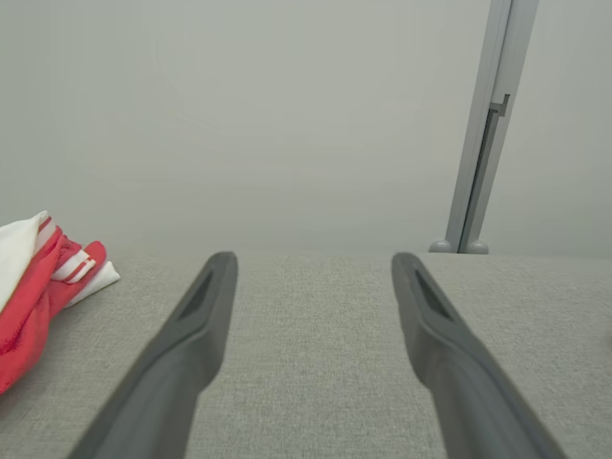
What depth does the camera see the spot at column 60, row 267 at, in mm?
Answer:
315
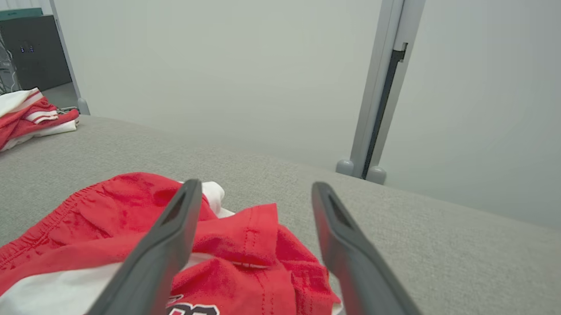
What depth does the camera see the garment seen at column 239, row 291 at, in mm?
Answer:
141
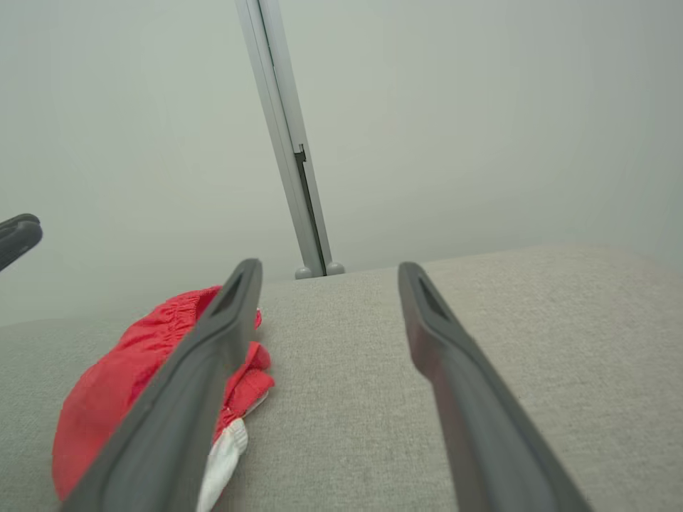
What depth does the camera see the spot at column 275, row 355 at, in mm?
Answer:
318
